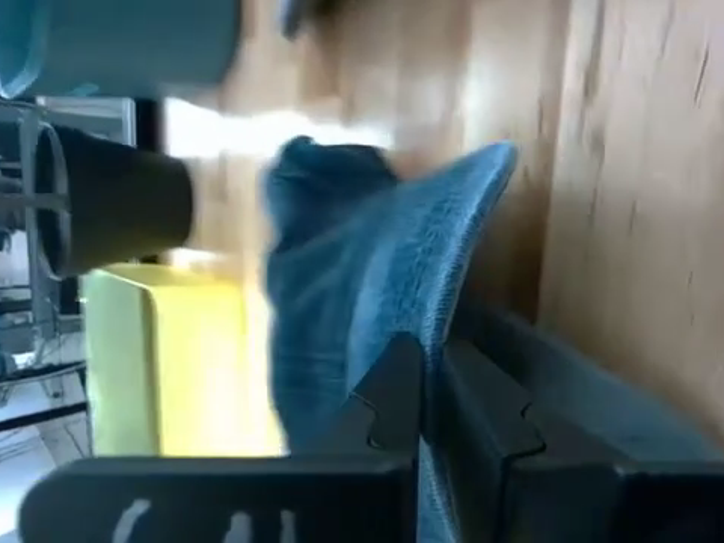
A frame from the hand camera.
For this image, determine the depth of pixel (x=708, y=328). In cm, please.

The depth is 15 cm.

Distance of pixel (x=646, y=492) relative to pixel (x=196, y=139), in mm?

I'd say 433 mm.

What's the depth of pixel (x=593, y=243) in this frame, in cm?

Maybe 18 cm.

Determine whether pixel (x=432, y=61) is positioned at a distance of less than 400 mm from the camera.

yes

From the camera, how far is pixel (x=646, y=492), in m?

About 0.03 m from the camera.

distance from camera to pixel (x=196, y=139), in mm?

417 mm from the camera.

